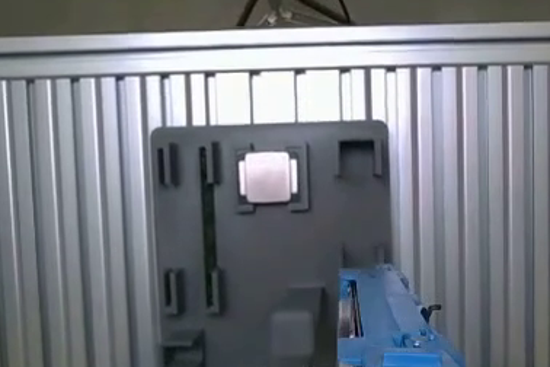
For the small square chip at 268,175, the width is 0.05 m.
